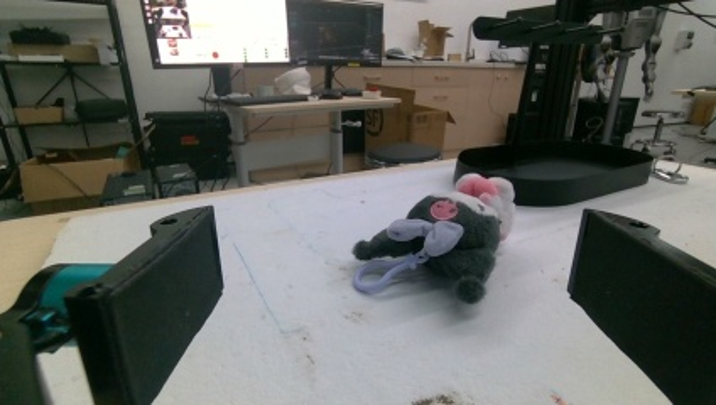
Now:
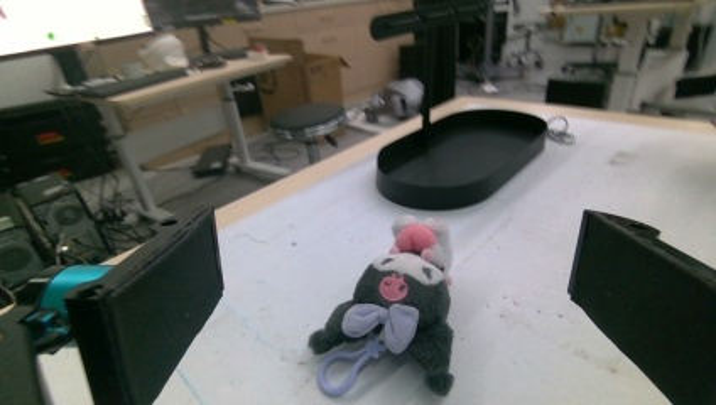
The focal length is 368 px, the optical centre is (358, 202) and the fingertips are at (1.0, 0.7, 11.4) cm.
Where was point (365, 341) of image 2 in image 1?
[406, 256]
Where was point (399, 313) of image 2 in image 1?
[444, 226]
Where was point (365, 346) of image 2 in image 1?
[405, 259]
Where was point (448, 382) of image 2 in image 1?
[479, 291]
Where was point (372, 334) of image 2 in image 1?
[413, 250]
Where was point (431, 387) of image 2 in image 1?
[460, 294]
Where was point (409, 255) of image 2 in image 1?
[467, 195]
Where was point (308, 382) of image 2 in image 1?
[344, 280]
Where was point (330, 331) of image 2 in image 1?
[375, 240]
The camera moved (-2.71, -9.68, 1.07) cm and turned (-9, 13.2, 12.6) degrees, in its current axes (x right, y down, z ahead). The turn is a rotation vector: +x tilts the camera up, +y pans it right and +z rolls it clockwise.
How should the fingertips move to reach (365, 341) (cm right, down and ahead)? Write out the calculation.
Match in image 1: (406, 256)
Lens distortion: small
With the camera's turn undone = (406, 256) rotated by (9, -13.2, -12.6) degrees = (325, 196)
Shift in y = 196 - 341 = -145 px
Pixels from centre = 196 - 202 = -6 px
Depth = (focal length · move down - pixels from centre · move ahead) / shift = (368 · (-9.68) - (-6) · 1.07) / (-145) = (-3562.24 - (-6.42)) / (-145) = -3555.82 / (-145) = 24.5 cm
Right of the camera = (x - centre x) · depth / focal length = (365 - 358) · 24.5 / 368 = 0.5 cm
Down from the camera = (y - centre y) · depth / focal length = (341 - 202) · 24.5 / 368 = 9.3 cm
From the fingertips = (right, down, depth) - fingertips = (0.5, 9.3, 24.5) - (1.0, 0.7, 11.4) = (-0.5, 8.6, 13.1) cm
Is that point where the fingertips would close? no
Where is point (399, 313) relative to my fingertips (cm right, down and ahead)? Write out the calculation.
Match in image 1: (444, 226)
Lens distortion: small
With the camera's turn undone = (444, 226) rotated by (9, -13.2, -12.6) degrees = (355, 159)
Shift in y = 159 - 313 = -154 px
Pixels from centre = 159 - 202 = -43 px
Depth = (focal length · move down - pixels from centre · move ahead) / shift = (368 · (-9.68) - (-43) · 1.07) / (-154) = (-3562.24 - (-46.01)) / (-154) = -3516.23 / (-154) = 22.8 cm
Right of the camera = (x - centre x) · depth / focal length = (399 - 358) · 22.8 / 368 = 2.5 cm
Down from the camera = (y - centre y) · depth / focal length = (313 - 202) · 22.8 / 368 = 6.9 cm
From the fingertips = (right, down, depth) - fingertips = (2.5, 6.9, 22.8) - (1.0, 0.7, 11.4) = (1.5, 6.2, 11.4) cm
Is that point where the fingertips would close? no
